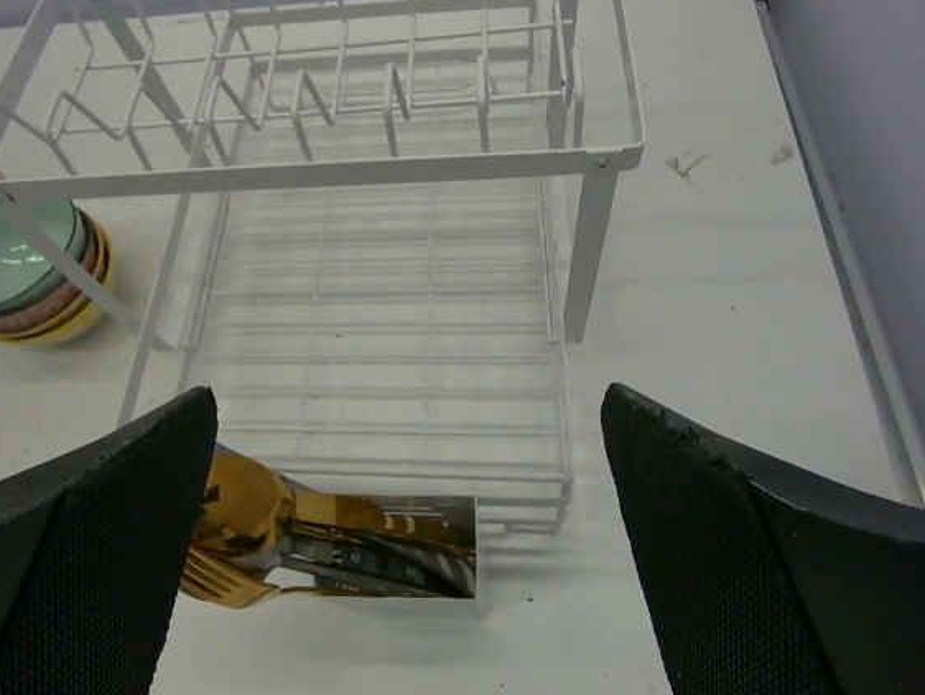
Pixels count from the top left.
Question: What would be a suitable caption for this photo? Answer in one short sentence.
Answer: A white wire dish rack stands on a white surface, with a utensil holder in front and stacked bowls to the left.

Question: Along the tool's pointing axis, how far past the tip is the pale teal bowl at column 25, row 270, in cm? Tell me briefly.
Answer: Close to 24.6 cm.

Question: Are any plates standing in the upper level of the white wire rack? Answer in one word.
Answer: No

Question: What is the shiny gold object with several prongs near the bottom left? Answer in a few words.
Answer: A fork

